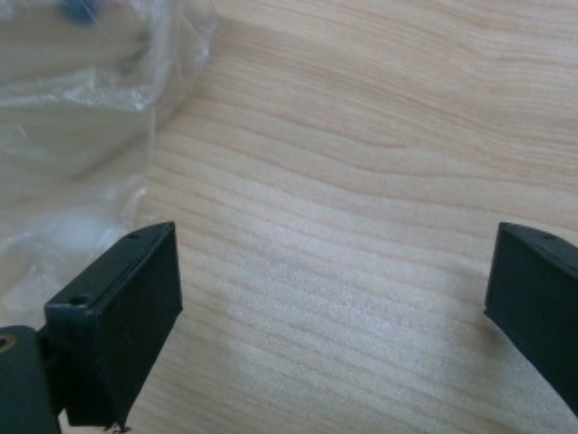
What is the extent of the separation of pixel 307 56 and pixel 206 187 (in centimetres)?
6.5

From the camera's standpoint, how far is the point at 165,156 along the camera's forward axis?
0.14 metres

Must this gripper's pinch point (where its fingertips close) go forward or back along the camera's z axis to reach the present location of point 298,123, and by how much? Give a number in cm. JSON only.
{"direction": "forward", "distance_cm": 2.7}

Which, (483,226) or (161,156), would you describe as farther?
(161,156)

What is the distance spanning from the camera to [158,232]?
8.7cm

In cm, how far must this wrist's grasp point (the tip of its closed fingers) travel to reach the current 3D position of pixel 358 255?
1.3

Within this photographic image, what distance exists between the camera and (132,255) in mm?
78

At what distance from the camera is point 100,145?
0.10 metres

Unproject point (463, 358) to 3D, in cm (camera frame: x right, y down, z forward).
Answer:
(4.7, 3.8, 10.5)

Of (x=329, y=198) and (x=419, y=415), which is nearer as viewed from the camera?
(x=419, y=415)

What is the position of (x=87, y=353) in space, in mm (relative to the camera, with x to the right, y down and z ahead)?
(-31, 21, 62)

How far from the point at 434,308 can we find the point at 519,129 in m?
0.07

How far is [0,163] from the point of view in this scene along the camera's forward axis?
0.09 metres

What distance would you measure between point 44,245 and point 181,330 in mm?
45

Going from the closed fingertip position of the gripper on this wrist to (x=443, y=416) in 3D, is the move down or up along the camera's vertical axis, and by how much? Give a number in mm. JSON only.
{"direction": "down", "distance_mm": 45}

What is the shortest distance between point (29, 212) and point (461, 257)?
120 millimetres

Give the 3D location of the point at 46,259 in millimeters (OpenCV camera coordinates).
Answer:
(-68, 12, 111)

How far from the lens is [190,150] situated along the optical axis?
14.0 centimetres

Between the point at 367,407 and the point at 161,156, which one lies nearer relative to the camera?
the point at 367,407

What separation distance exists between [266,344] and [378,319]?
3.3 centimetres

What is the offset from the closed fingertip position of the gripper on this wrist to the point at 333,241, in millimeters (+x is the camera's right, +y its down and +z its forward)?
(2, 1, 9)

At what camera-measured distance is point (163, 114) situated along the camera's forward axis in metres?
0.14

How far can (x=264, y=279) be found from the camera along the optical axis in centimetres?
11.9

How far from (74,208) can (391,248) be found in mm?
91

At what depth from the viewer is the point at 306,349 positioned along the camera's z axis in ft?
0.36
